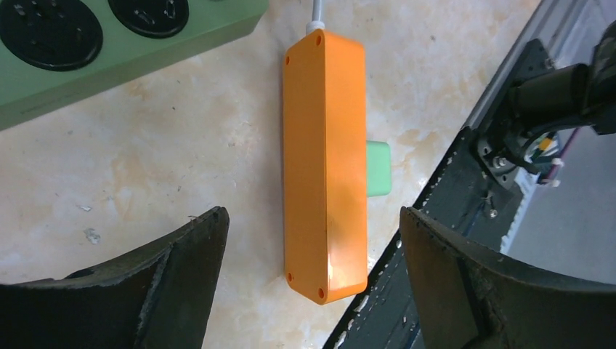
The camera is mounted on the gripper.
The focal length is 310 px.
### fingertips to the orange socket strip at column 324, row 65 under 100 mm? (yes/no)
yes

